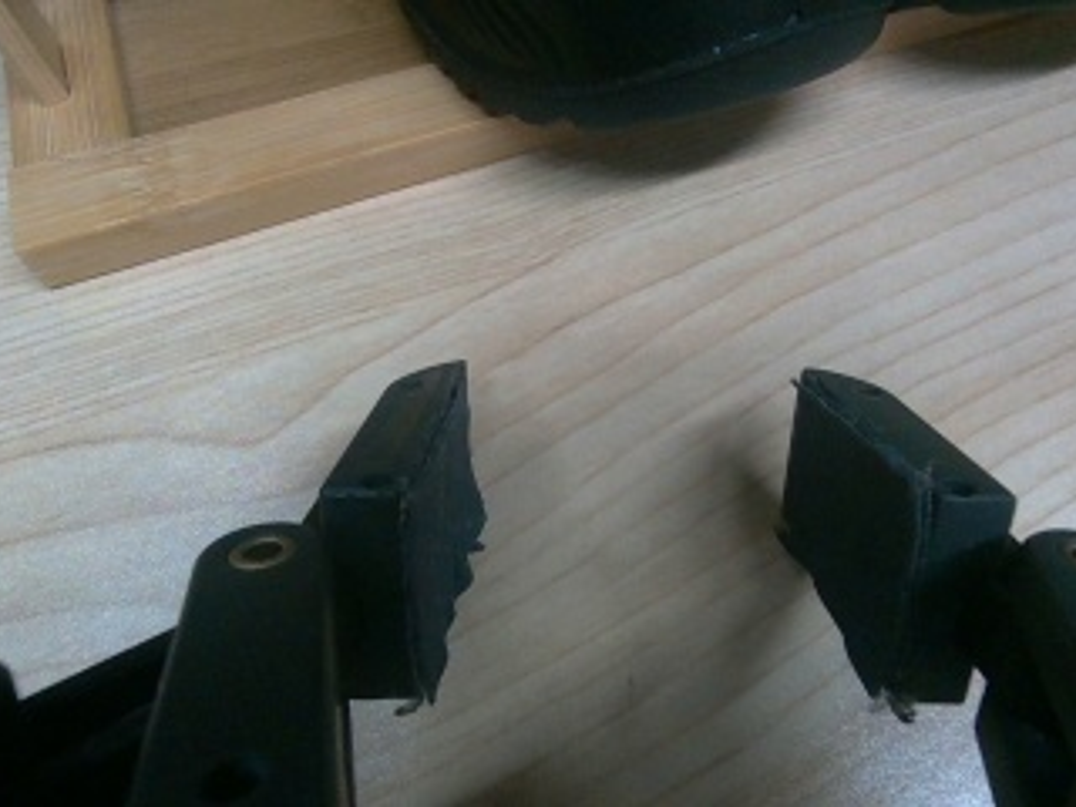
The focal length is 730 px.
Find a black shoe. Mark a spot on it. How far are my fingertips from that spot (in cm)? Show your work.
Where the fingertips would meet: at (627, 452), depth: about 11.4 cm
Black shoe: at (596, 62), depth: about 11.6 cm
Ahead = object depth - fingertip depth = 11.6 - 11.4 = 0.2 cm
Right of the fingertips: about -0.5 cm
Down from the fingertips: about -6.2 cm
Total distance = sqrt(ahead^2 + right^2 + down^2) = sqrt(0.2^2 + (-0.5)^2 + (-6.2)^2) = 6.2 cm
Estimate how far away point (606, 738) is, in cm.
9.3
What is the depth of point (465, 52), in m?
0.130
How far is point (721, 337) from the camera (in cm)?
12.3
